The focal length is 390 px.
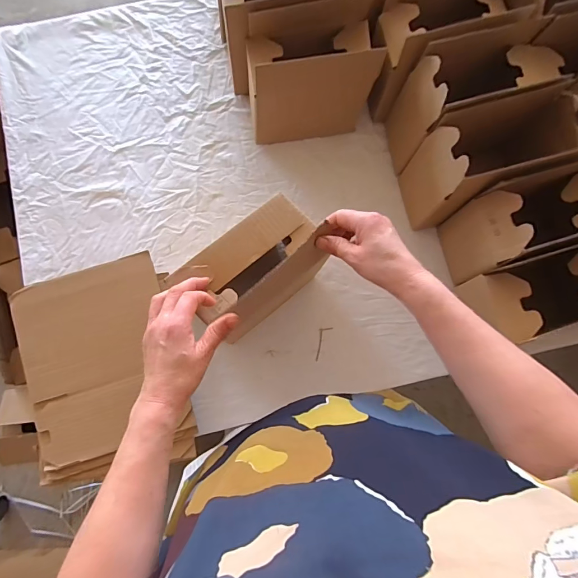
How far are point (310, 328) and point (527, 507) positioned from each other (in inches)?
17.41

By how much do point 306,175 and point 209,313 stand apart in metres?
0.370

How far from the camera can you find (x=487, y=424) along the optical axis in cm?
37.2

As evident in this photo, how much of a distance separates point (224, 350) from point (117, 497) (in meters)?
0.314

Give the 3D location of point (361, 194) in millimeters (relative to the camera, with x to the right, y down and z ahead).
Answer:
(130, -174, 729)

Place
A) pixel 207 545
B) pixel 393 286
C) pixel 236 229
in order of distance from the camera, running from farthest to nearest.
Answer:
pixel 236 229, pixel 393 286, pixel 207 545

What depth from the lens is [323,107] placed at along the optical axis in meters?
0.669

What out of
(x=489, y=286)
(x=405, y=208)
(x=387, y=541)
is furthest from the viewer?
(x=405, y=208)

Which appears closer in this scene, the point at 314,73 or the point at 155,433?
the point at 155,433

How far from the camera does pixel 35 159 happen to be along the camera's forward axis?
67.5 centimetres

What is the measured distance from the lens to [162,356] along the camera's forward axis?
1.285 ft

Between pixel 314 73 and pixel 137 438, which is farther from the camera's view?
pixel 314 73

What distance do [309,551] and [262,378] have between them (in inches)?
16.80

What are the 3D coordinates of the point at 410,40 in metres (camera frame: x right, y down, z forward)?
(0.173, -0.360, 0.582)

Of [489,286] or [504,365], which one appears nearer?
[504,365]

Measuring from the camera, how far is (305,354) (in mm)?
657

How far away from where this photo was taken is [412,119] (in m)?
0.637

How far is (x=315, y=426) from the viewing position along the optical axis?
0.379 metres

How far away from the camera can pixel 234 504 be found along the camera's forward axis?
28.8 centimetres

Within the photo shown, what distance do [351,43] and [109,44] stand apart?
466 mm

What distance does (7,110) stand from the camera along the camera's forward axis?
2.254ft

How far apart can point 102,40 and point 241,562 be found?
2.924 ft

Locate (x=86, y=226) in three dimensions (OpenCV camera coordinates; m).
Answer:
(-0.365, -0.111, 0.663)
